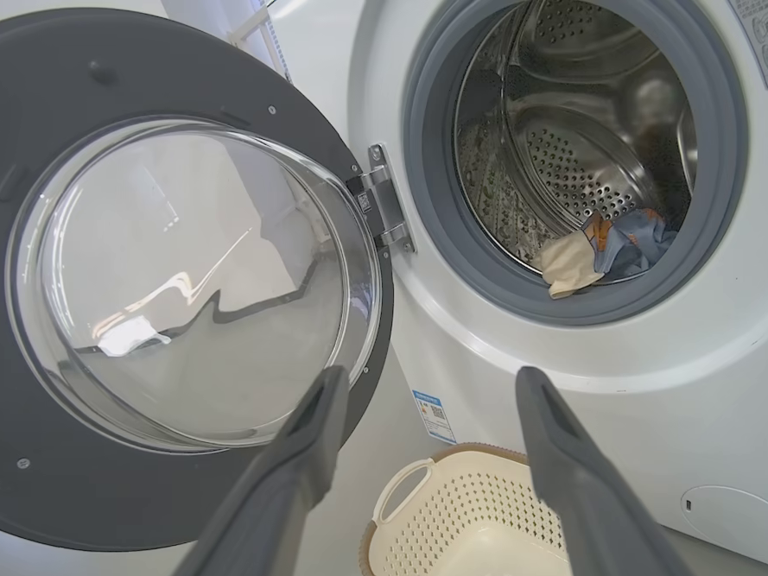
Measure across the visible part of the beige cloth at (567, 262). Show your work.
True span ≈ 6.5 cm
Endpoints: (542, 276), (593, 250)
Span in pixels = √((593 − 542)² + (276 − 250)²) = 57 px
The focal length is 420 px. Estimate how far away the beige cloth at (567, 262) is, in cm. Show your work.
Distance = focal length × true span / span in pixels = 420 × 6.5 / 57 = 47.9 cm
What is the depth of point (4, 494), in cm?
25.7
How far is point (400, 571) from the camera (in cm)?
49.7
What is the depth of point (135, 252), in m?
0.327
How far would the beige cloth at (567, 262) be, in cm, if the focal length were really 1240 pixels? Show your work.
Distance = focal length × true span / span in pixels = 1240 × 6.5 / 57 = 141.4 cm
